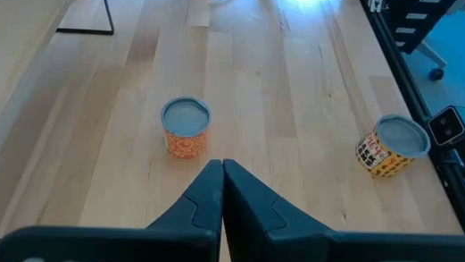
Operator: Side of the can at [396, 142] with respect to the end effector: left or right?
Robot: right
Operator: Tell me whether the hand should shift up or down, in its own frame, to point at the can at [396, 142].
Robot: down
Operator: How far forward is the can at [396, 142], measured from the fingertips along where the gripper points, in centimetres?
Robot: 23.8
